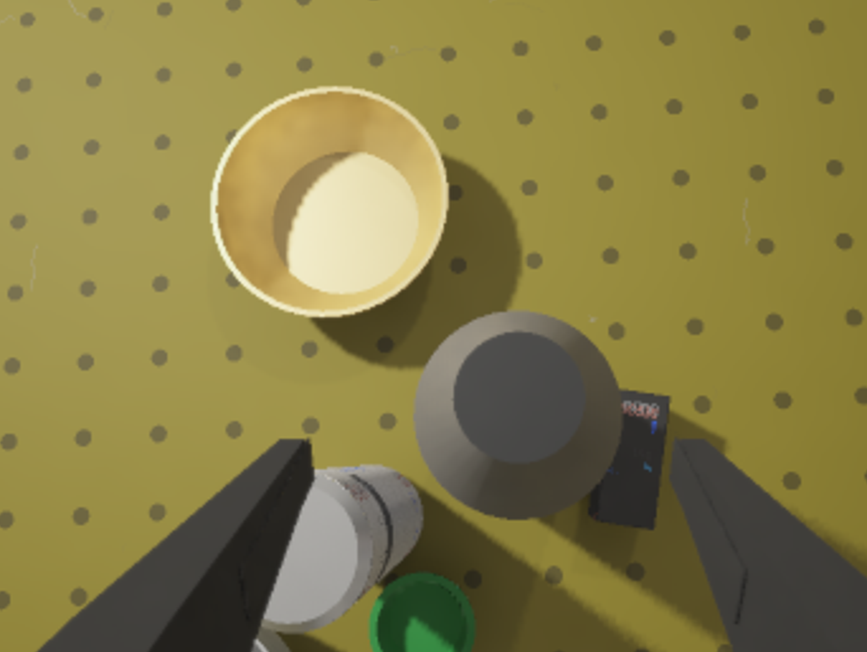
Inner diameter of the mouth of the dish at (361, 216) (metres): 0.11 metres
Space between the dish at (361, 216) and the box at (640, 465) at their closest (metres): 0.11 metres
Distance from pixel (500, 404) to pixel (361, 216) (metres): 0.25 metres
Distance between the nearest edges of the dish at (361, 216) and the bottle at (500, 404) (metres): 0.05 metres
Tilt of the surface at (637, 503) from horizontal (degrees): 0 deg
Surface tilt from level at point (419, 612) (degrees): 0 deg
